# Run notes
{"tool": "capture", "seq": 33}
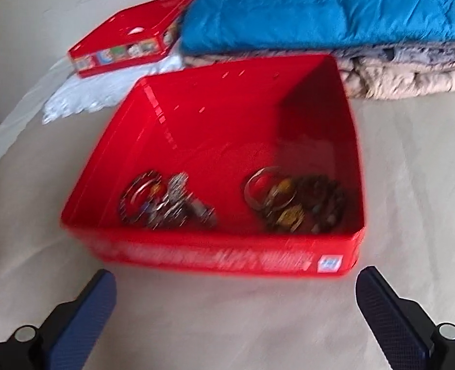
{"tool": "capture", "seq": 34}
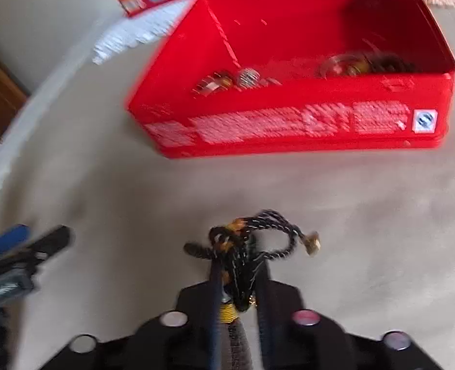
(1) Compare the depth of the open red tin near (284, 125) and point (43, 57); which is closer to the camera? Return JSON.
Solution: {"answer": "open red tin near (284, 125)"}
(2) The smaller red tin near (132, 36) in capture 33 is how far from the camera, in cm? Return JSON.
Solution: {"answer_cm": 47.0}
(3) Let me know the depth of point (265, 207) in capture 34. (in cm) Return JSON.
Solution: {"answer_cm": 21.0}
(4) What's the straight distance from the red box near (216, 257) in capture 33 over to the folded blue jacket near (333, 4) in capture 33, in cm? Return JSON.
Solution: {"answer_cm": 35.3}
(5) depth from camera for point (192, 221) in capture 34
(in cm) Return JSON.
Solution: {"answer_cm": 22.9}
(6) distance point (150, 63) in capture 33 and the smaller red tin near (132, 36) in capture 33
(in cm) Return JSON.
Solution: {"answer_cm": 6.3}
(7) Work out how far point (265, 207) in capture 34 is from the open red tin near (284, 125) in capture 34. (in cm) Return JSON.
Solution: {"answer_cm": 6.0}
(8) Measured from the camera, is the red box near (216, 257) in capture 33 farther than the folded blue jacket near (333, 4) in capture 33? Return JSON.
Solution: {"answer": false}
